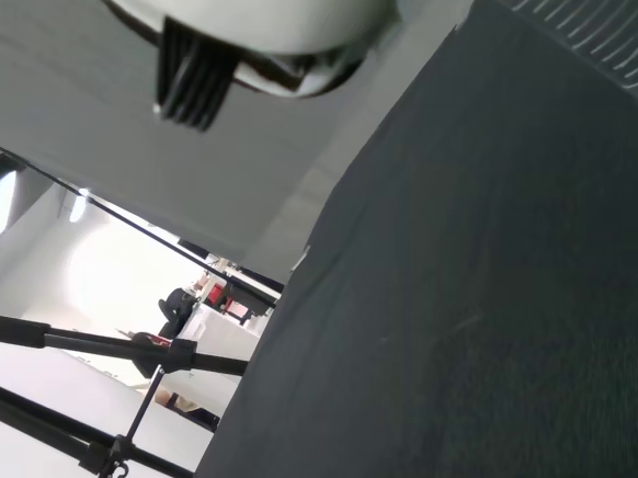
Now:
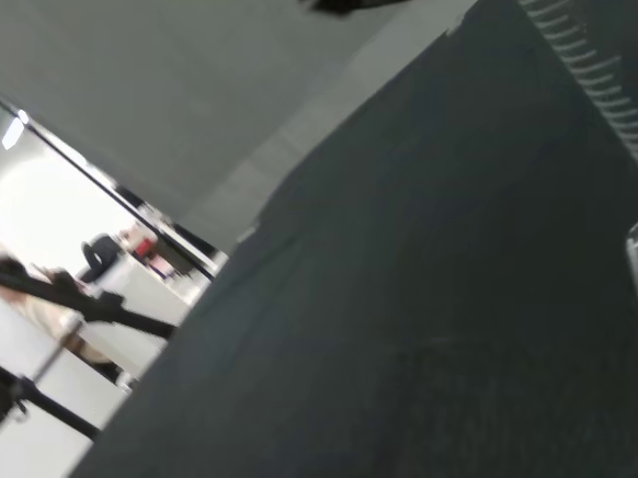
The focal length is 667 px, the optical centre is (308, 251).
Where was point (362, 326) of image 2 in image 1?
[404, 324]
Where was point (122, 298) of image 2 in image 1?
[195, 343]
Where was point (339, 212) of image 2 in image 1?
[376, 221]
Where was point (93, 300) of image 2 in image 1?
[168, 350]
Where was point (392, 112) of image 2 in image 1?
[416, 116]
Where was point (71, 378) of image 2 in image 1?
[167, 430]
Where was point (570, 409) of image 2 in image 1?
[583, 360]
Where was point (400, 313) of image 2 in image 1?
[435, 304]
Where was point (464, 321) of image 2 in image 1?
[489, 300]
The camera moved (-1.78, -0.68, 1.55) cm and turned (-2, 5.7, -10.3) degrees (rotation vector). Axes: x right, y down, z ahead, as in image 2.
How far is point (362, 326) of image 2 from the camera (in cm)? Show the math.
Match in image 1: (404, 324)
Lens distortion: small
Corrected for the turn = (404, 324) rotated by (2, -5.7, 10.3) degrees = (325, 310)
Disparity in x = 325 - 362 = -37 px
Pixels from centre = 325 - 308 = 17 px
Depth = (focal length * move right - pixels from centre * move ahead) / disparity = (667 * (-1.78) - 17 * 1.55) / (-37) = (-1187.26 - 26.35) / (-37) = -1213.61 / (-37) = 32.8 cm
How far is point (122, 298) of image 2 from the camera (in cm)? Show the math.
Match in image 1: (195, 343)
Lens distortion: small
Corrected for the turn = (195, 343) rotated by (2, -5.7, 10.3) degrees = (113, 293)
Disparity in x = 113 - 122 = -9 px, too small to triangulate
Depth by eye ≈ 78.3 cm
